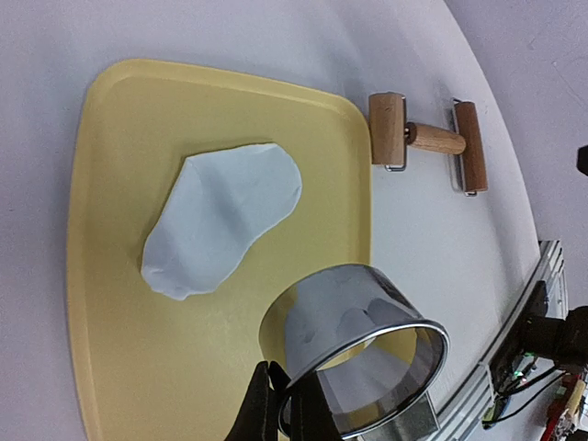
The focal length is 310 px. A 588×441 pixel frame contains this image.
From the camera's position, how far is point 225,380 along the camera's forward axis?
0.677ft

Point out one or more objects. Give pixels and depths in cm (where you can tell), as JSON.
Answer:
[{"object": "tray", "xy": [119, 367], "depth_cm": 17.7}, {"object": "ring cutter", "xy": [354, 344]}, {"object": "dough", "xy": [225, 216], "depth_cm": 21.3}]

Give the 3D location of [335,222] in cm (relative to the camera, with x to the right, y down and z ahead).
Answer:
(4.0, 0.6, 25.0)

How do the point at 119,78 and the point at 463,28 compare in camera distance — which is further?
the point at 463,28

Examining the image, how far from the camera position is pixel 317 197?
9.64 inches

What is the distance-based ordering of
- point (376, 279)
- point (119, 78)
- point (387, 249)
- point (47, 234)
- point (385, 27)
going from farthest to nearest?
point (385, 27) → point (387, 249) → point (119, 78) → point (47, 234) → point (376, 279)

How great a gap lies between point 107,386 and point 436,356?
8.10 inches

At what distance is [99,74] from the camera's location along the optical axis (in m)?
0.183

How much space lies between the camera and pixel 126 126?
190mm

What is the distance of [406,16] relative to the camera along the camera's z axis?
31.8 centimetres

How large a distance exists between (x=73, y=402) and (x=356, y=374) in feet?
0.652

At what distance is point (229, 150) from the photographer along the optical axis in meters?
0.216

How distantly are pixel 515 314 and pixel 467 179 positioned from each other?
0.819ft

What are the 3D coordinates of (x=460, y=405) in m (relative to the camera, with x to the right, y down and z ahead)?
(0.222, 0.242, 0.304)

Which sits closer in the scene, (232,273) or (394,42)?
(232,273)

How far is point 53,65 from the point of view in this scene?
0.168 m

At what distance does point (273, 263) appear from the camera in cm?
22.7

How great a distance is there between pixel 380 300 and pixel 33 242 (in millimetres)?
209
